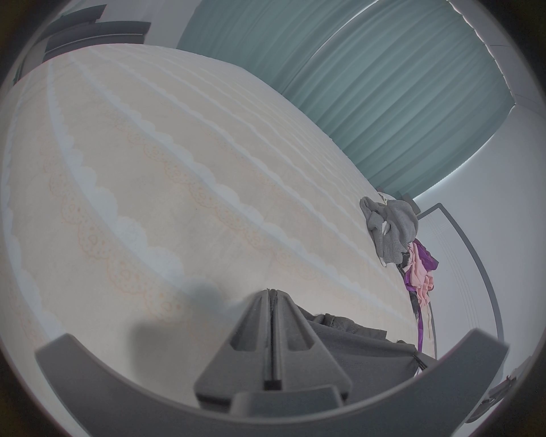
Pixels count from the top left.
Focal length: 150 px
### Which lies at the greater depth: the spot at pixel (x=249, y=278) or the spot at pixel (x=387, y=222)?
spot at pixel (x=387, y=222)

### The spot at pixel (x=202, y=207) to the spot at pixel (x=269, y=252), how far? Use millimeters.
65

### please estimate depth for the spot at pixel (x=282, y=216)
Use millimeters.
156

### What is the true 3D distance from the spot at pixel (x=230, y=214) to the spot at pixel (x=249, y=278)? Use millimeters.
52

